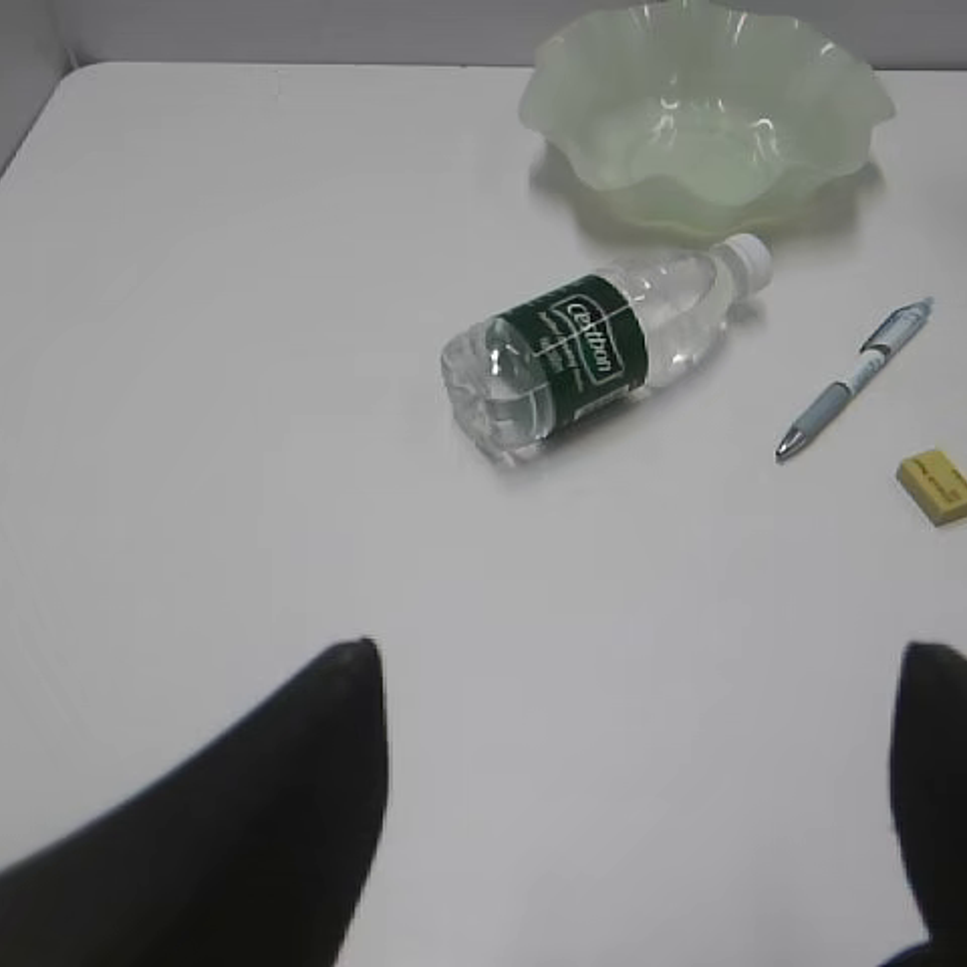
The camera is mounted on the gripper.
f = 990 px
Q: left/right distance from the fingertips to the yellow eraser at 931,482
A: 13.7 cm to the right.
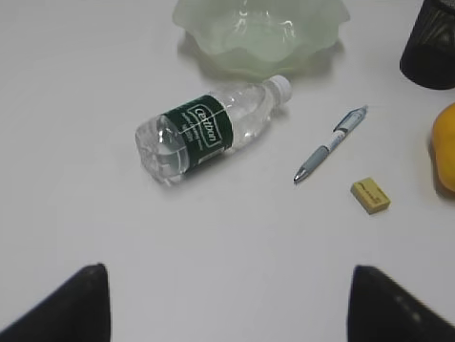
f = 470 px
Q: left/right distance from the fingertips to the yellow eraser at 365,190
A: 13.6 cm to the right.
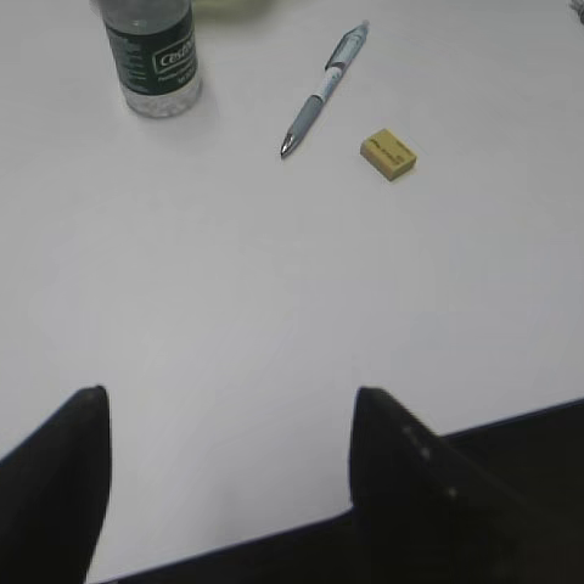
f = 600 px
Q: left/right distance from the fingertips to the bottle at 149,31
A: 4.6 cm to the left.
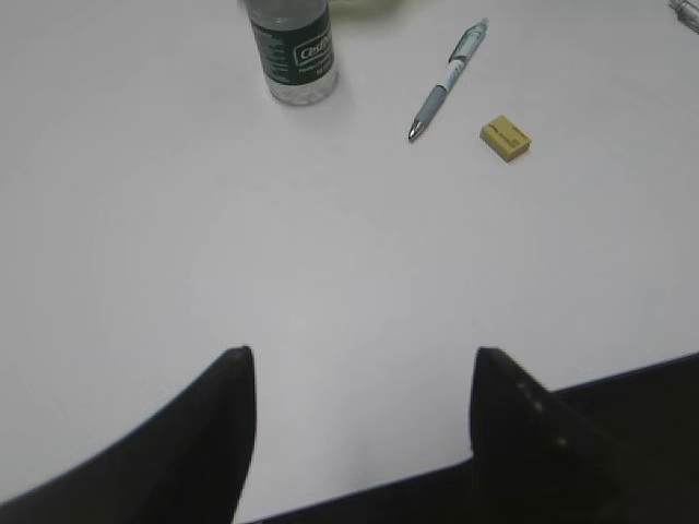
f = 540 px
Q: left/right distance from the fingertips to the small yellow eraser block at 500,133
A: 10.8 cm to the right.
